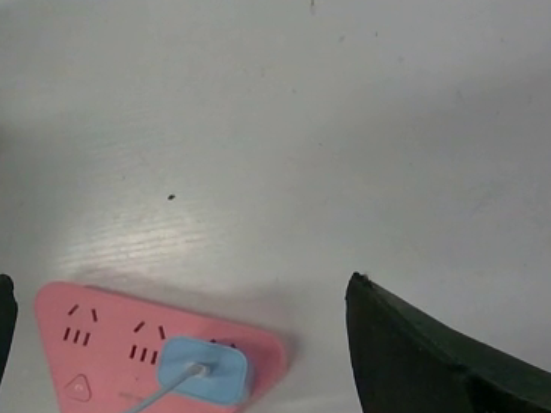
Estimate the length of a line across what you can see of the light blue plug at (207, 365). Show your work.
True span ~ 2.6 cm
Endpoints: (199, 398), (213, 344)
Apparent span = sqrt((213 - 199)**2 + (398 - 344)**2) = 56 px
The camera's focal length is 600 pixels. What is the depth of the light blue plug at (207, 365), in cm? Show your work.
Distance from the camera = focal length * true span / apparent span = 600 * 2.6 / 56 = 27.9 cm
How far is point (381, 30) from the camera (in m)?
0.356
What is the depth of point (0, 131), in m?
0.408
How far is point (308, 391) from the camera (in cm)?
34.1
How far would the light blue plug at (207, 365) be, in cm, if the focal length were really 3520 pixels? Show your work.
Distance from the camera = focal length * true span / apparent span = 3520 * 2.6 / 56 = 163.4 cm
